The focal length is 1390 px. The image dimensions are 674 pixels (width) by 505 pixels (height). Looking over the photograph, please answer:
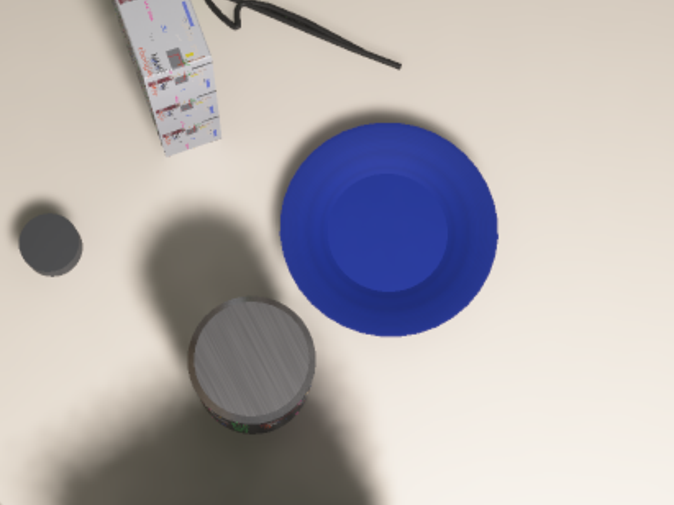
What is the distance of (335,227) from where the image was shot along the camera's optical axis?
0.926 m

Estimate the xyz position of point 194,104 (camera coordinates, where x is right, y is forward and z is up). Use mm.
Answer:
(-86, 841, 90)

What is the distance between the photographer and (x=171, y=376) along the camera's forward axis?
90.6cm

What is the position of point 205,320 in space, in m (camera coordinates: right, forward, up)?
(-0.076, 0.806, -0.039)

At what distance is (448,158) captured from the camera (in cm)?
92.7

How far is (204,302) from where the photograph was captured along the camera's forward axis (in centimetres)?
91.6

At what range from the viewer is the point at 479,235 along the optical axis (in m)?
0.919

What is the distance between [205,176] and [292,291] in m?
0.097

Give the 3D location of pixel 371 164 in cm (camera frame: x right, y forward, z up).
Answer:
(2.3, 93.1, 5.9)

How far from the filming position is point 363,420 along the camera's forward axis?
2.976 feet

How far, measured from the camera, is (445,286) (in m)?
0.915

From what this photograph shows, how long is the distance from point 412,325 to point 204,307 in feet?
0.450

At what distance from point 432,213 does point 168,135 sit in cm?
18.4

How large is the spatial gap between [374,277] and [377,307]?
0.022 meters

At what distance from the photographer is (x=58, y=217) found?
2.964 feet

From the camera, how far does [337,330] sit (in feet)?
3.009
